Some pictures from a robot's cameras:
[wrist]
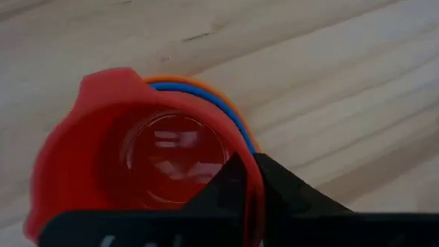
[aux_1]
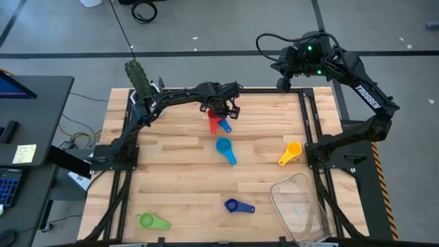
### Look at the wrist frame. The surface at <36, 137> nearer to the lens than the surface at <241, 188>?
no

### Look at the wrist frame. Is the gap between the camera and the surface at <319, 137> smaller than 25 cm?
yes

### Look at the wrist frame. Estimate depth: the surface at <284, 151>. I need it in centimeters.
18.7 cm

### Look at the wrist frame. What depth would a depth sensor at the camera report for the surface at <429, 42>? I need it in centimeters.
19.0 cm

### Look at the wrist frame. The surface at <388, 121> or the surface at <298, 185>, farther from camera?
the surface at <388, 121>

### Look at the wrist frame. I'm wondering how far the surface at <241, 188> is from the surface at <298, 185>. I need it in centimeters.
1.7 cm

